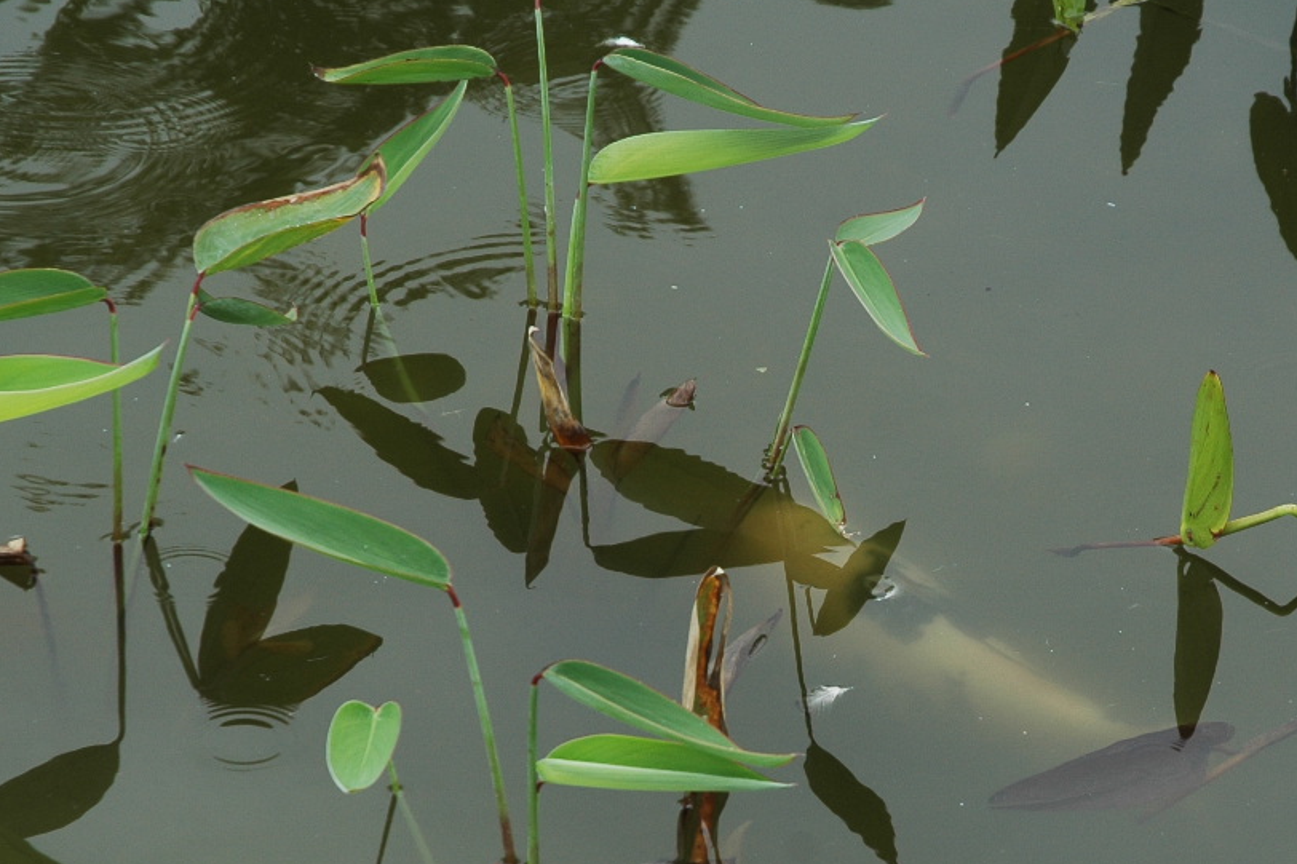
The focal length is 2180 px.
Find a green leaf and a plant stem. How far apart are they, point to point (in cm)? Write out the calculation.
Green leaf: pixel (708, 150), depth: about 129.5 cm
Plant stem: pixel (486, 733), depth: about 107.8 cm
Offset across the image: about 35.1 cm
Depth offset = 129.5 - 107.8 = 21.7 cm
Distance = sqrt(offset across the image^2 + depth offset^2) = sqrt(35.1^2 + 21.7^2) = 41.3 cm
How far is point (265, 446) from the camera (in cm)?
133.3
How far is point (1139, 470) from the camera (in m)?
1.355
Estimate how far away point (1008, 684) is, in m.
1.232
